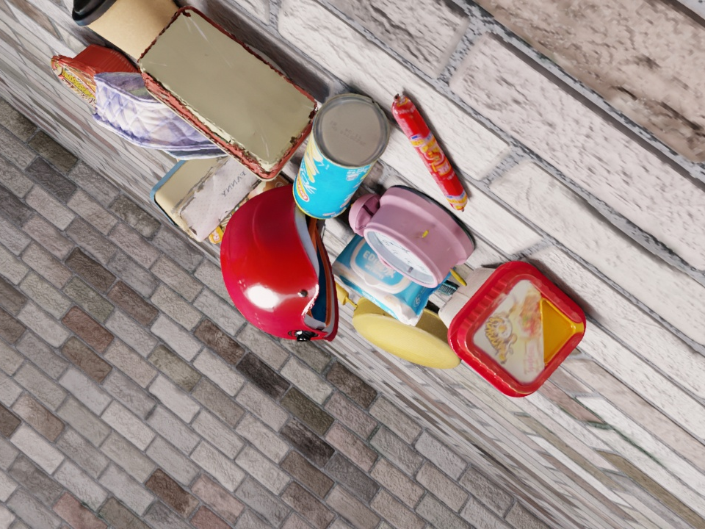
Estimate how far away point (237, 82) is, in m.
0.611
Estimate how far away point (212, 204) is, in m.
1.060
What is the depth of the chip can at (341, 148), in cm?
69.5
